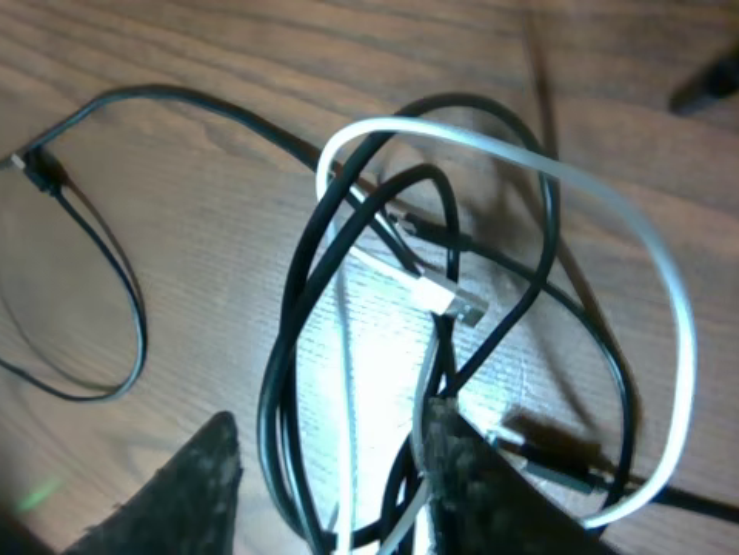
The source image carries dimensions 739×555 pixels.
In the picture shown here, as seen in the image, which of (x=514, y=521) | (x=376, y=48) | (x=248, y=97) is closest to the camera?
(x=514, y=521)

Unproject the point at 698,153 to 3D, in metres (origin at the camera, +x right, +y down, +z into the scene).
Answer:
(0.111, -0.042, 0.181)

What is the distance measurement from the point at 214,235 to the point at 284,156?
0.060 m

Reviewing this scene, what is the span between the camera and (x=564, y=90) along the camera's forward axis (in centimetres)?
18.8

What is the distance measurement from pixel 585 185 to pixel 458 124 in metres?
0.054

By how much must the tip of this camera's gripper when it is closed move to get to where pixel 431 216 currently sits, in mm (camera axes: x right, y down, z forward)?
(36, -60, 123)

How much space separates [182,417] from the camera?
304 mm

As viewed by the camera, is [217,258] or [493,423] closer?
[493,423]

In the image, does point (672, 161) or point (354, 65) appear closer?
point (672, 161)

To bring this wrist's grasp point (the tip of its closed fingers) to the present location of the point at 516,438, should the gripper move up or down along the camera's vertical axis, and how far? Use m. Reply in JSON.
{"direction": "down", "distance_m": 0.038}

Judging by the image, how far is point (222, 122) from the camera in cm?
23.9

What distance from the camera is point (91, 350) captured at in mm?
319

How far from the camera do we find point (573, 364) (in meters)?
0.214

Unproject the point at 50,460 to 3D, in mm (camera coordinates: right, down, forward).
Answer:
(-254, 145, 372)

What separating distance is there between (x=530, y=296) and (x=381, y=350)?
0.074 meters

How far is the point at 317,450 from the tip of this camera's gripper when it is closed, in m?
0.189

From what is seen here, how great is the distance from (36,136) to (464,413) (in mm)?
293

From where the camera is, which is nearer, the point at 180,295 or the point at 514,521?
the point at 514,521

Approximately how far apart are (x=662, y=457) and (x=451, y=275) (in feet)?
0.363

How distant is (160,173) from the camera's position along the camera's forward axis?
26.1cm

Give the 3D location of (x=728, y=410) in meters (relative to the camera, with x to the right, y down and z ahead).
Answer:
(0.133, 0.050, 0.199)

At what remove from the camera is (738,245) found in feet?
0.604

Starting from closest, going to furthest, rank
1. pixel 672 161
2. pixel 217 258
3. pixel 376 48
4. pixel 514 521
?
pixel 514 521
pixel 672 161
pixel 376 48
pixel 217 258

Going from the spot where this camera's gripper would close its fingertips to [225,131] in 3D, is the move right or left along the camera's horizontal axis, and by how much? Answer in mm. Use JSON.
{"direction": "left", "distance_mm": 61}

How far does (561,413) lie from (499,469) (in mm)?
163

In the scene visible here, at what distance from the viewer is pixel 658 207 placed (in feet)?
0.620

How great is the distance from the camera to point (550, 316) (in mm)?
212
